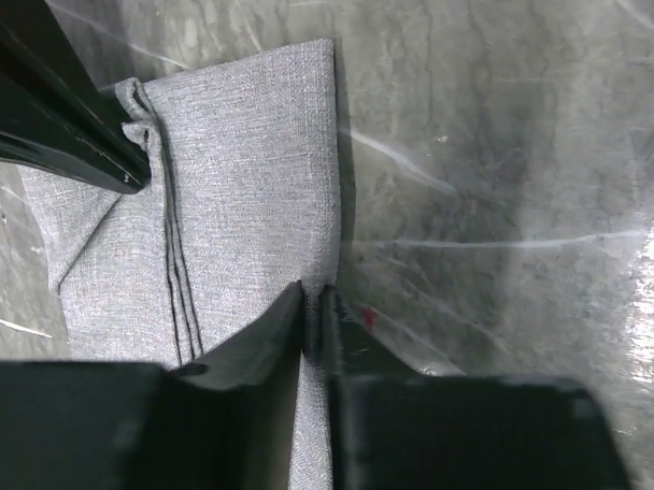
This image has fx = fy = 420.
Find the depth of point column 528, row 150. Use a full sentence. The range from the camera to point column 528, row 150 is 0.115 m.
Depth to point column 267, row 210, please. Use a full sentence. Seen from the camera, point column 267, row 210 lies at a depth of 0.153 m.
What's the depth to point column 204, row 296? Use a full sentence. The estimated depth of point column 204, row 296 from the camera is 0.174 m.
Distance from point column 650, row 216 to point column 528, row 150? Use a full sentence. The actual distance between point column 528, row 150 and point column 650, row 216 is close to 0.034 m.
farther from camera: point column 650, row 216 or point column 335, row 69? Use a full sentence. Given point column 650, row 216 and point column 335, row 69, the farther one from the lens is point column 335, row 69.
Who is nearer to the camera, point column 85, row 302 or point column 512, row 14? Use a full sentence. Weighing point column 85, row 302 against point column 512, row 14 for camera distance, the nearer is point column 512, row 14.
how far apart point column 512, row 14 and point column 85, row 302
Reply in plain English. Straight-line distance, point column 512, row 14 to point column 85, row 302: 0.208 m.
